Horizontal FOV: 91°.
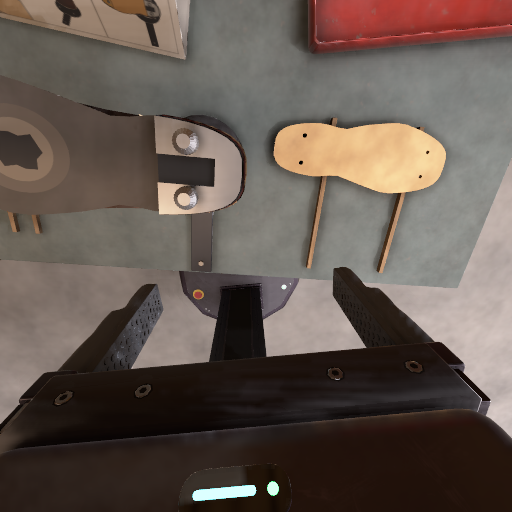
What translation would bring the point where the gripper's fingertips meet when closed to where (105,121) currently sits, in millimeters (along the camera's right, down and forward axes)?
(-119, -133, 47)

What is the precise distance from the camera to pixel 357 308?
12.4cm

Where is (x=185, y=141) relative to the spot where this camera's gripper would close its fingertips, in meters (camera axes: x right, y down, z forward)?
(-0.046, -0.105, 0.021)

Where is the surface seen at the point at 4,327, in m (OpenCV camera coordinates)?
(-1.417, 0.403, 1.416)

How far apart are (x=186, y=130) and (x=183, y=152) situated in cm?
1.5

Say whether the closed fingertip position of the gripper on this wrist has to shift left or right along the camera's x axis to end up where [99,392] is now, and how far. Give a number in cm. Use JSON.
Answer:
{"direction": "left", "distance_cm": 3.5}

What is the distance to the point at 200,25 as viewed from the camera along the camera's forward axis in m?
0.372

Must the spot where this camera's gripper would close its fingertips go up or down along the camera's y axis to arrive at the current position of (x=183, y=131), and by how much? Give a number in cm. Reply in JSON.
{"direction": "up", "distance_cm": 11.2}

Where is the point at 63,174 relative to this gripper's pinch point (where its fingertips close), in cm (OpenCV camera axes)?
(-16.4, -9.3, 6.0)

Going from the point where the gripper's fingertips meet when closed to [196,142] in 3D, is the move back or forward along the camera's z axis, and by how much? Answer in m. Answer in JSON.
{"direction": "forward", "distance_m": 0.025}

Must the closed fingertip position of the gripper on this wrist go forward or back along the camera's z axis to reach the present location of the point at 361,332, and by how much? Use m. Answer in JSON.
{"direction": "back", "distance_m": 0.039}

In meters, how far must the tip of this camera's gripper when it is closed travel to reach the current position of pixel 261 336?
0.649

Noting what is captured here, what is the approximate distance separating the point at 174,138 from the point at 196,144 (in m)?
0.016

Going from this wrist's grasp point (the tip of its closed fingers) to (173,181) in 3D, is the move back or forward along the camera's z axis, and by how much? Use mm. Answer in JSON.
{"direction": "forward", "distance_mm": 46}

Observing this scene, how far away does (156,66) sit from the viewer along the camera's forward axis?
38.8 centimetres

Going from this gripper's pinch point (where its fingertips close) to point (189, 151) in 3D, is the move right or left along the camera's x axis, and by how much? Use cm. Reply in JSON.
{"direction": "left", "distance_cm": 4.4}

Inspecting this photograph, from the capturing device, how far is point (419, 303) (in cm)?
146.0

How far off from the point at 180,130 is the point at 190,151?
1.5 cm

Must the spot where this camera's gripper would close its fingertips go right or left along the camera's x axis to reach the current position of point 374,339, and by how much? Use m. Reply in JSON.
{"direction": "right", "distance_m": 0.058}

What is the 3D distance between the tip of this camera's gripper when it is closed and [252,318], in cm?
72.7
